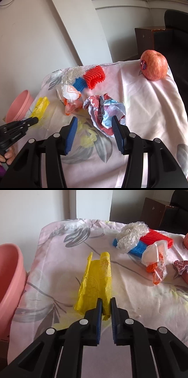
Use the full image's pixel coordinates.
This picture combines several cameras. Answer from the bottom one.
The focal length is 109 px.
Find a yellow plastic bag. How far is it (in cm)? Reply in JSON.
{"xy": [96, 285], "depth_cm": 13.0}
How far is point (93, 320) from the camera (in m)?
0.09
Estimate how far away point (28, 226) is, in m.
0.47
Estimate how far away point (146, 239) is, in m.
0.25
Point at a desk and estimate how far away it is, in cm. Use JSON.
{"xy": [160, 309], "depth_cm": 15.4}
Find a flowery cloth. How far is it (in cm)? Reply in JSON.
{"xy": [54, 263], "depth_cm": 18.9}
